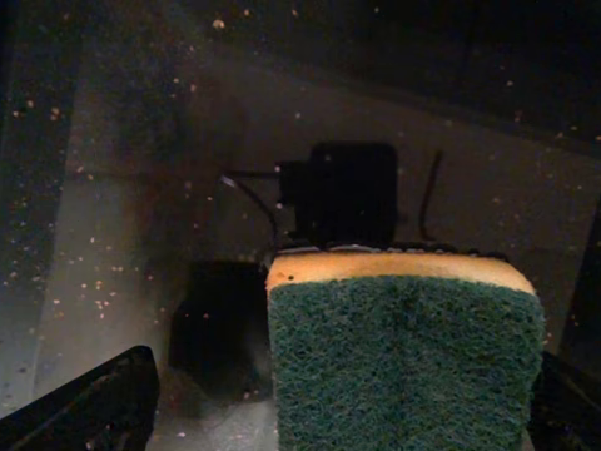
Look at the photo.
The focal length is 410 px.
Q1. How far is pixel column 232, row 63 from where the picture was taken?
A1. Approx. 10 centimetres.

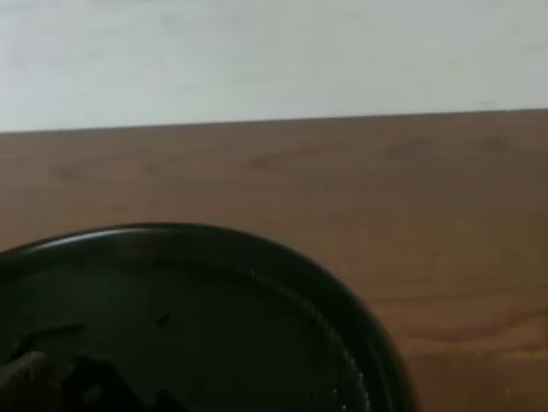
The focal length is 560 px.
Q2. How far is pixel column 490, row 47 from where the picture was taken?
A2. Approx. 56 centimetres.

